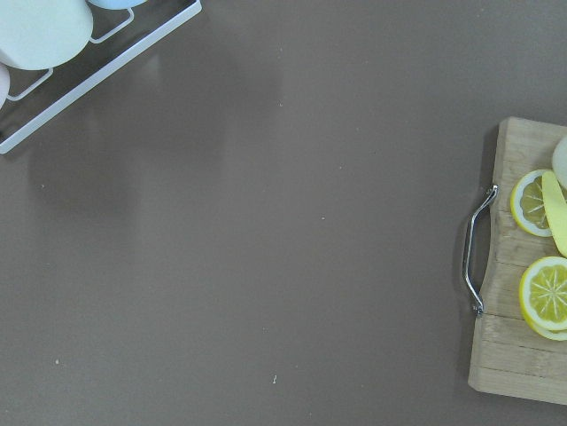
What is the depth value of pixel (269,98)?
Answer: Maybe 37.1 cm.
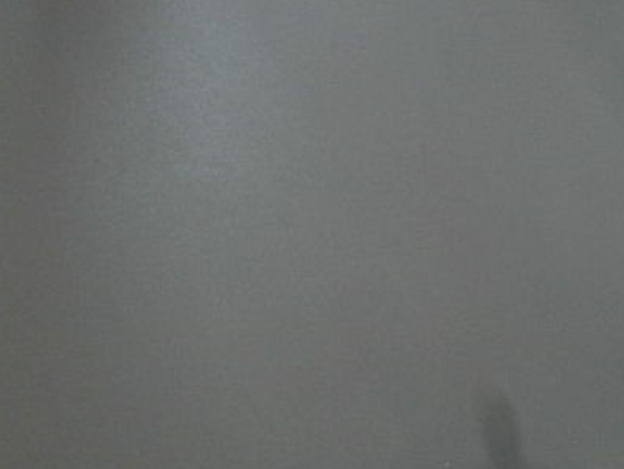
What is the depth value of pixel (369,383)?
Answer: Maybe 34.2 cm.
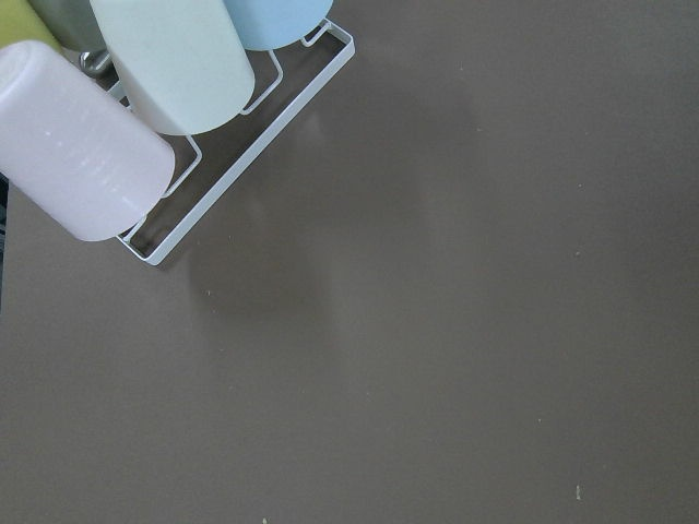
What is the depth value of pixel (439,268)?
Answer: Maybe 33.6 cm.
